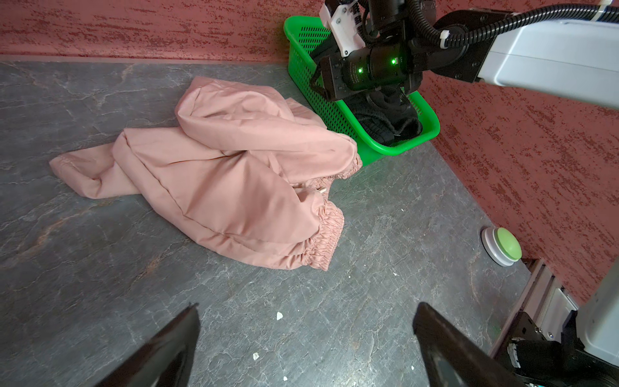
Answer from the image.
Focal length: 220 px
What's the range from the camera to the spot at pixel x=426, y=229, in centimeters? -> around 47.3 cm
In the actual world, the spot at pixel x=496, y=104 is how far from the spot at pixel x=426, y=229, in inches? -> around 15.1 in
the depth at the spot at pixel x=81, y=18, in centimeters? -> around 34.4 cm
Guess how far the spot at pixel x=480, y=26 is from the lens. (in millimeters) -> around 213 mm
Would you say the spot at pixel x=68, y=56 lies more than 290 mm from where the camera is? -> yep
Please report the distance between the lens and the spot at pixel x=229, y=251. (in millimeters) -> around 297 mm
